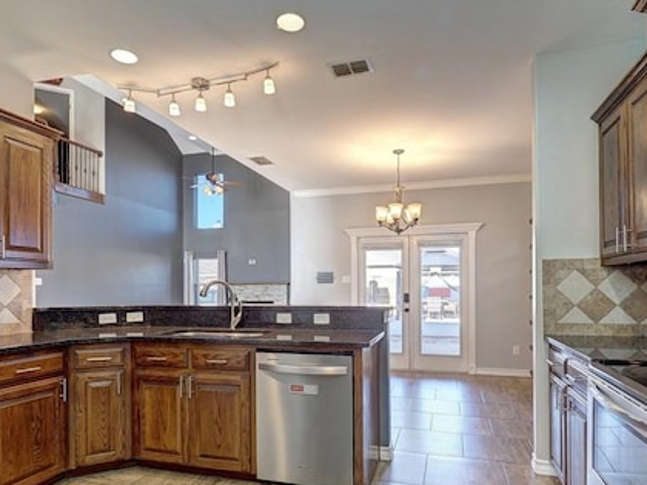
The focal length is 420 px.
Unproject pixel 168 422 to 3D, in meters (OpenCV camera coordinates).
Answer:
(-1.03, 1.21, 2.66)

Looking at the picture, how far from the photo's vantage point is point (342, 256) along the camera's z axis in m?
6.84

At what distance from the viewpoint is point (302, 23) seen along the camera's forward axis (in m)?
2.59

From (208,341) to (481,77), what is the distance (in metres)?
2.71

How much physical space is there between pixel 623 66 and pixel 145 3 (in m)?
2.93

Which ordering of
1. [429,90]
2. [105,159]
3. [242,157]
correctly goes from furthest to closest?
[105,159] > [242,157] > [429,90]

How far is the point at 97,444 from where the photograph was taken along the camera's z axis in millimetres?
2632

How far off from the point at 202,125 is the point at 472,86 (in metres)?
2.48

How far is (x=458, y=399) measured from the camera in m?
4.51

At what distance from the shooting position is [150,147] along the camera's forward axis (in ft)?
29.5

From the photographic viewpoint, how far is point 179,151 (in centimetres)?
995

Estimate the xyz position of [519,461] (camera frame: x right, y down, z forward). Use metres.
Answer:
(1.41, 1.57, 2.82)

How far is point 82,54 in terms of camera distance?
2.95m

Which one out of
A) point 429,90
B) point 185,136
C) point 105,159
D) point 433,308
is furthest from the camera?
point 185,136

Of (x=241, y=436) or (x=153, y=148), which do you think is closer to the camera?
(x=241, y=436)

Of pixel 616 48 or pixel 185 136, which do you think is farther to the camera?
pixel 185 136

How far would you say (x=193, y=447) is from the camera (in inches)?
103

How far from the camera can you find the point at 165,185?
30.5ft

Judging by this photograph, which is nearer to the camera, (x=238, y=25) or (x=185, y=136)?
(x=238, y=25)

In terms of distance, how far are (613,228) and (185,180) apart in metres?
8.88

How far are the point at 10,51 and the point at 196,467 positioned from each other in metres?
3.00

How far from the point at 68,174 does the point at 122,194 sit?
1138mm

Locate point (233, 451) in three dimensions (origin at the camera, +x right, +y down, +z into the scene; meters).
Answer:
(-0.58, 1.35, 2.54)
